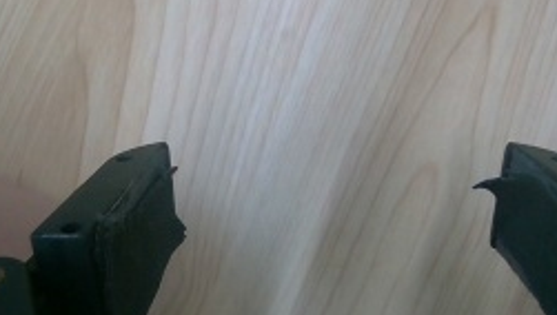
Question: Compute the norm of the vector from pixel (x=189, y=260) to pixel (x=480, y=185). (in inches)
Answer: 3.5 inches

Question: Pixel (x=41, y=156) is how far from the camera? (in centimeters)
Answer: 17.5 centimeters

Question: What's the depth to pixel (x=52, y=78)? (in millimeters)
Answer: 180 millimeters

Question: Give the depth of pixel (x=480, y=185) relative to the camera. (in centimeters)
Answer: 12.5 centimeters

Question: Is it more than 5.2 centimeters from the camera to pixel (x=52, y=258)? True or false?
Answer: true

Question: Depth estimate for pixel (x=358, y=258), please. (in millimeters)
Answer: 135 millimeters

